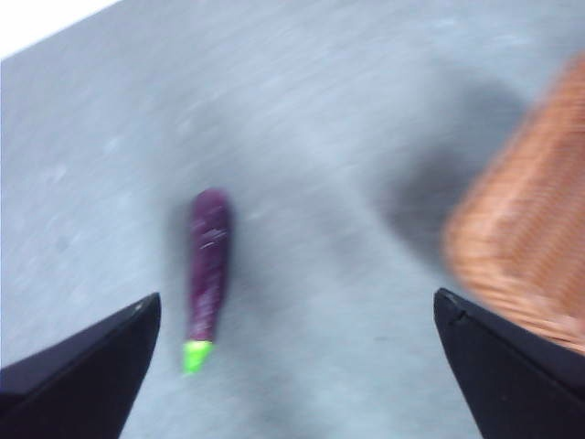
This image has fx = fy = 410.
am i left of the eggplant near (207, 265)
nope

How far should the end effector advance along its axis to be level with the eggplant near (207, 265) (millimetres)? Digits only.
228

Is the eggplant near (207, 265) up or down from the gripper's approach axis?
down

